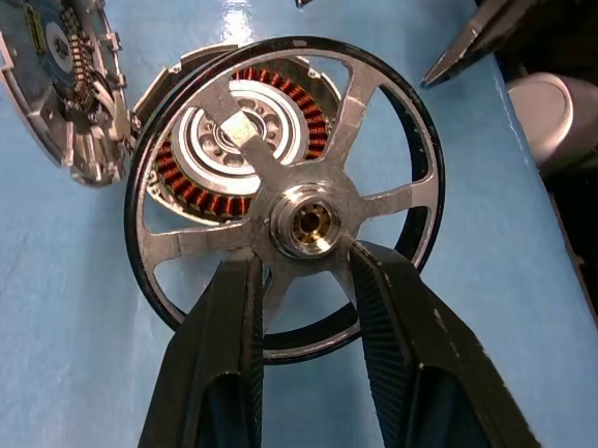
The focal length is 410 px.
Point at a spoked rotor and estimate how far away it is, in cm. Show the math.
Pixel: (306, 212)
Opposite edges: (139, 141), (430, 248)
Size in the image = √((430 - 139)² + (248 - 141)²) = 310 px
Physical size ≈ 8.1 cm
Depth = focal length · physical size / size in the image = 410 · 8.1 / 310 = 10.7 cm
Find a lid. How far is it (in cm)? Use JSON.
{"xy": [37, 2], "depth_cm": 12.2}
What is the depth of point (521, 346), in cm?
17.5
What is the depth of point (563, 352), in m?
0.175
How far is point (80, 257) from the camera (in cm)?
18.3
